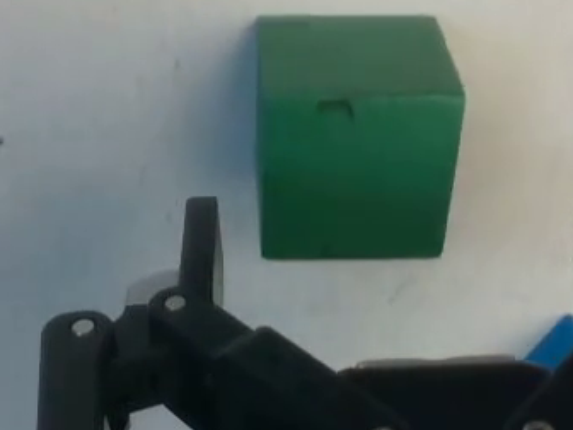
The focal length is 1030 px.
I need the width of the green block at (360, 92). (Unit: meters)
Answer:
About 0.049 meters
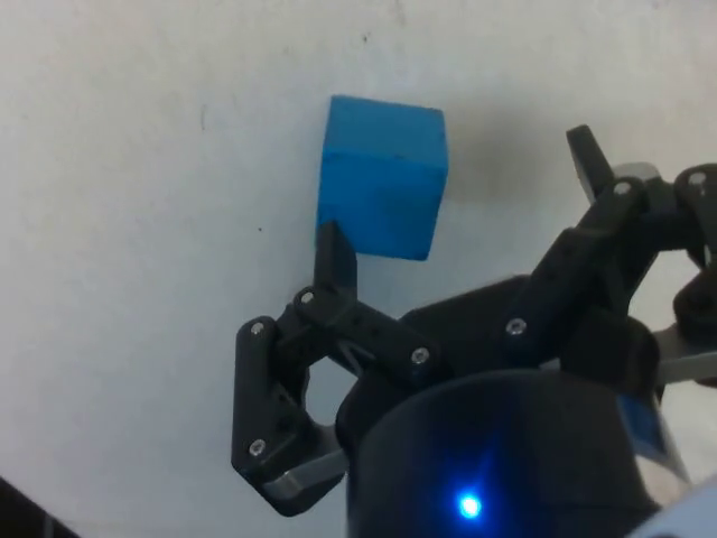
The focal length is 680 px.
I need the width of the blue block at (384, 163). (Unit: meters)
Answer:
About 0.048 meters
